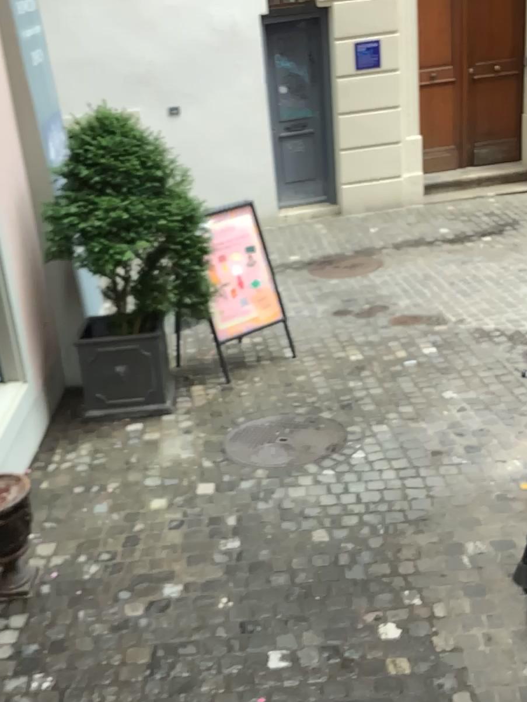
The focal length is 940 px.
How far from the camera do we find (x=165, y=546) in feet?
14.7

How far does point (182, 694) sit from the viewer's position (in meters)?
3.56

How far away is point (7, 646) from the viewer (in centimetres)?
390

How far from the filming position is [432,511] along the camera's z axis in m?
4.51

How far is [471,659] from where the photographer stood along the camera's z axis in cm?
358

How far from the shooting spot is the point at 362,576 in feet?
13.5

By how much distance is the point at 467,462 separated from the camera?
16.0ft

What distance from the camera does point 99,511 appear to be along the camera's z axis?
15.8 ft
